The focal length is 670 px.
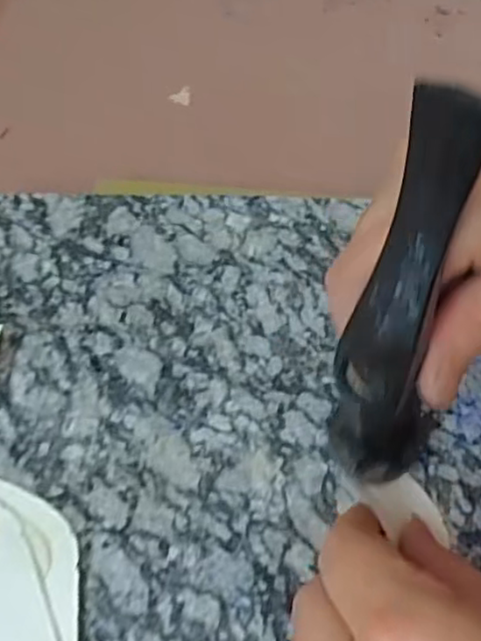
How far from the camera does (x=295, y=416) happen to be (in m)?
0.291

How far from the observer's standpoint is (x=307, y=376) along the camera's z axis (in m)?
0.298

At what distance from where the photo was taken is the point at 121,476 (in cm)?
29.0

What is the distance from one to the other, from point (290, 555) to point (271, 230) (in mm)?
149

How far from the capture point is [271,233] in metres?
0.333

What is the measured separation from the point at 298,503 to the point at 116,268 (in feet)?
0.457

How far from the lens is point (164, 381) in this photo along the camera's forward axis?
1.004 feet

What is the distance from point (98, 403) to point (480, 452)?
0.162m

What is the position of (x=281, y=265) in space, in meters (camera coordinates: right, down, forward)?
(0.021, -0.027, 0.324)

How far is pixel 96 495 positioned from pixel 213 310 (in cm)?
9.0

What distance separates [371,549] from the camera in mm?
208

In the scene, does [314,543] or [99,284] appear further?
[99,284]

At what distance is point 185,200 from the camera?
0.347 metres

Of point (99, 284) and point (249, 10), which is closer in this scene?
point (99, 284)

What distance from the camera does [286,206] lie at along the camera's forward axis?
1.112 feet

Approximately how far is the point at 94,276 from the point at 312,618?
0.185 metres

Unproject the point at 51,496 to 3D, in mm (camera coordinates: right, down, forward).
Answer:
(-71, 67, 290)

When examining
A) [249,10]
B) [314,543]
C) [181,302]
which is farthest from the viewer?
[249,10]

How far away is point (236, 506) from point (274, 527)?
1.7 centimetres

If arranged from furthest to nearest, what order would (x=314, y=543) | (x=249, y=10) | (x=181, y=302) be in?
(x=249, y=10)
(x=181, y=302)
(x=314, y=543)

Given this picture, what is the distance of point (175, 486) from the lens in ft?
0.938

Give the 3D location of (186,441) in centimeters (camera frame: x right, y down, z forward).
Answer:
(-2.0, 4.9, 29.3)
